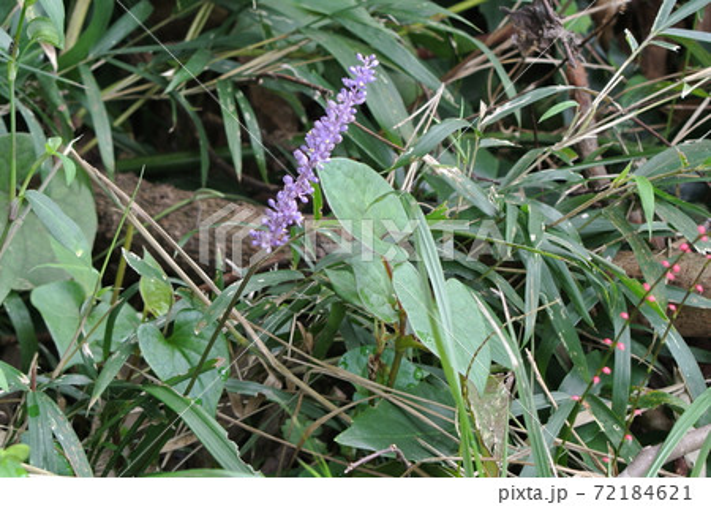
How far away does the green leaf located at <443, 328> sit from the point where this was shot in millimetres? No need to be exact.

640 mm.

Tell me how far into the scene the slender green stalk located at <221, 324> sits, measured from the camera. Use millimetres. No need to be exact.

712 mm.

Work out whether the grass blade located at <203, 429> or point <169, 294> is the more distant one.

Point <169, 294>.

In this image, is the broad heart-shaped leaf located at <462, 318> over 300 mm away from the camera? (yes/no)

Yes.

Checking: how far is point <536, 15> from my camera right now in millimetres? No need to be exact.

960 mm.

Is the camera more than 2000 mm away from point <353, 219>? (yes/no)

No.

How far off is point <677, 214> from whoever took this picture in millimetres? No need to be exact.

853 mm.

